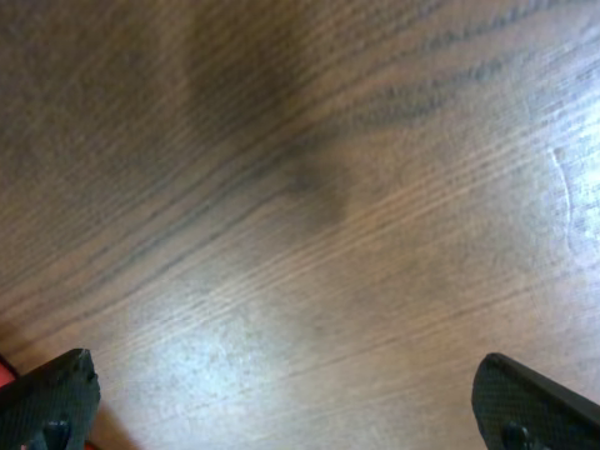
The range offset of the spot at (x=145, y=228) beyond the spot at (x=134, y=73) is 1.2 inches.
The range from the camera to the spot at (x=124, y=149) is 5.2 inches.
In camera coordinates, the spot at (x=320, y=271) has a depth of 5.9 inches.
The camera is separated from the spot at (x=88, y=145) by 5.3 inches.
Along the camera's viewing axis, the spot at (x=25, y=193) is 5.8 inches out.
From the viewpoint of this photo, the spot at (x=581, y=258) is 5.3 inches away.
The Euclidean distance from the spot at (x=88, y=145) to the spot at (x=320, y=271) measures 3.6 inches.
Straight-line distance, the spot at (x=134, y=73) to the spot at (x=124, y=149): 1.0 inches.
